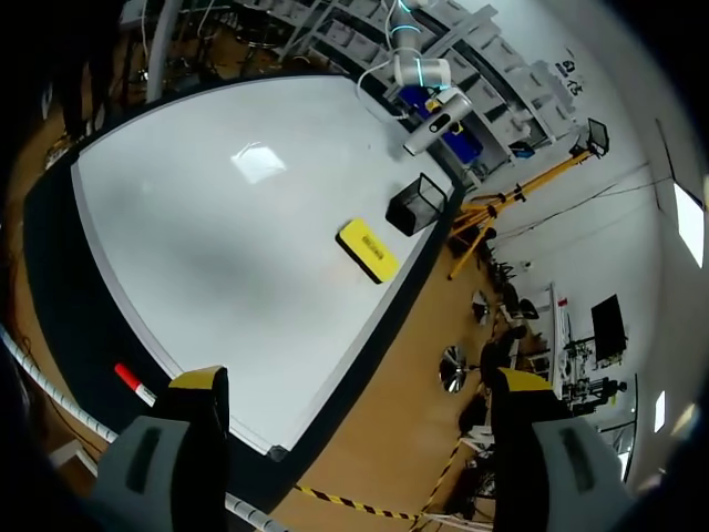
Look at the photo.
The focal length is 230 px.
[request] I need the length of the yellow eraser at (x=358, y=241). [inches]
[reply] 4.3 in.
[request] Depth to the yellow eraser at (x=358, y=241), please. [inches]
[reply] 14.3 in.
